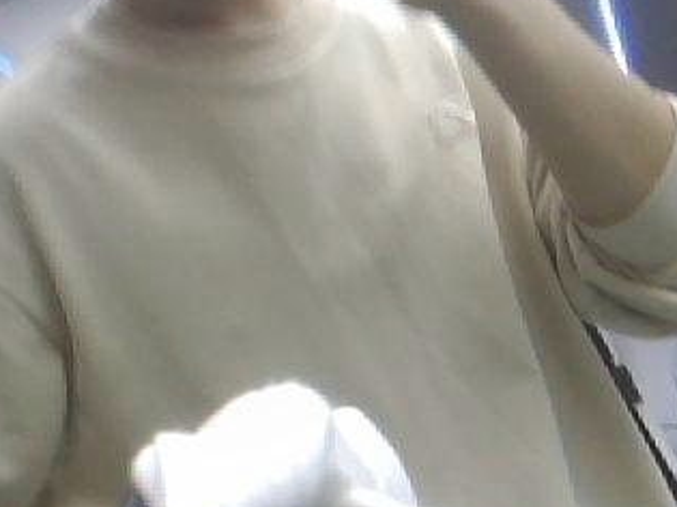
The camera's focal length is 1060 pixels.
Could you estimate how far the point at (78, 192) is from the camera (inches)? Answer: 21.8 in.
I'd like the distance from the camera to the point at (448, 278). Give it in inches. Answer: 24.5 in.
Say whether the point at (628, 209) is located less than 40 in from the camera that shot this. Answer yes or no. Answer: Yes.
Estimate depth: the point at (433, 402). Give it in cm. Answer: 60.1 cm.
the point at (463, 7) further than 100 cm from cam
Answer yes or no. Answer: No.
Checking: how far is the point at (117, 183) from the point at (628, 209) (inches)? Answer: 10.5 in.
